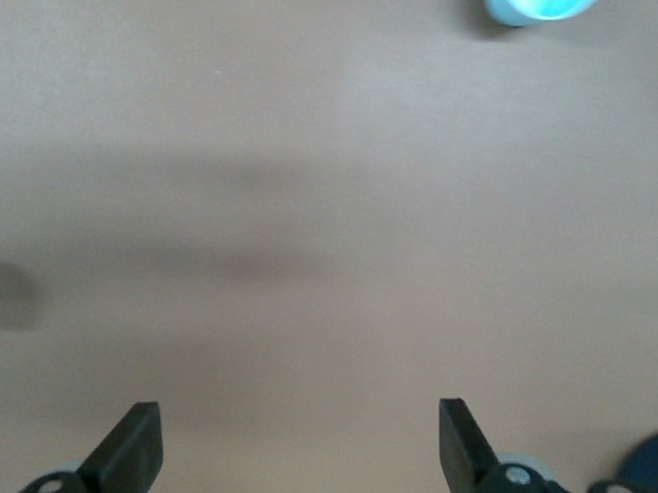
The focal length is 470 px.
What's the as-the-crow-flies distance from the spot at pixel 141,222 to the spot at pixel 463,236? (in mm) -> 337 millimetres
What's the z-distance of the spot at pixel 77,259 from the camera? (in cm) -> 51.5 centimetres
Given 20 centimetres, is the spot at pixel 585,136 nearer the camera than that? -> No
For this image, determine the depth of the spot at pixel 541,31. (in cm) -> 43.1 centimetres
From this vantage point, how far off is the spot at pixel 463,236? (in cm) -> 48.3 centimetres
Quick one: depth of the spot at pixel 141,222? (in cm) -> 50.0 centimetres
